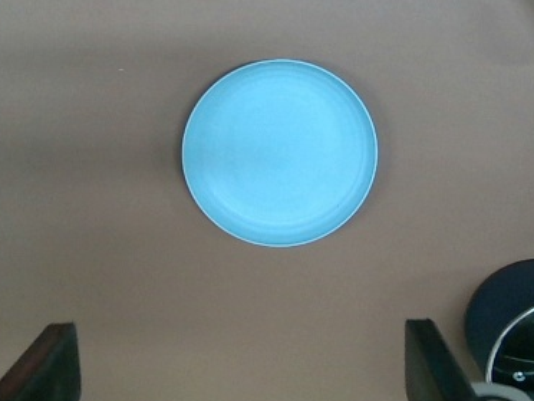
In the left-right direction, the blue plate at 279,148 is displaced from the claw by 1.3 centimetres right.
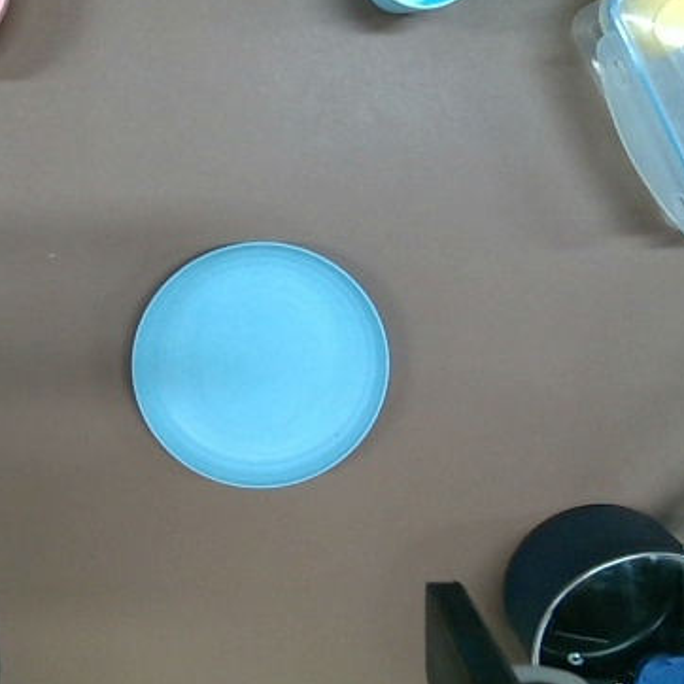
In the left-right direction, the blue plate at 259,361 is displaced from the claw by 1.3 centimetres right.
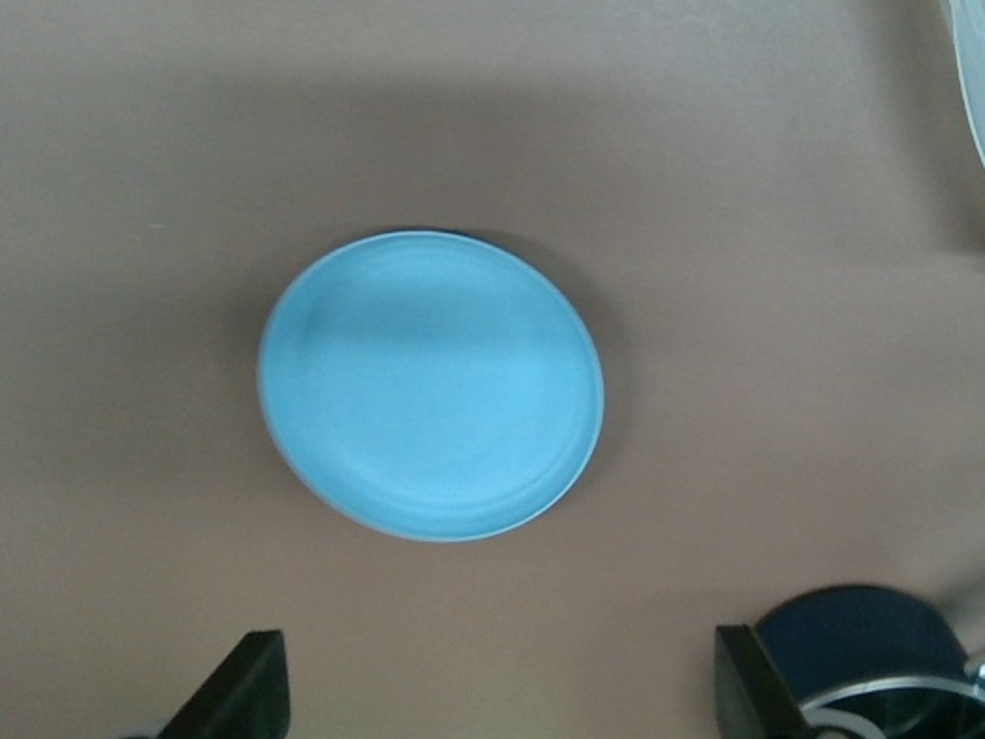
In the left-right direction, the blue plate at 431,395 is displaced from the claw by 6.0 centimetres left.
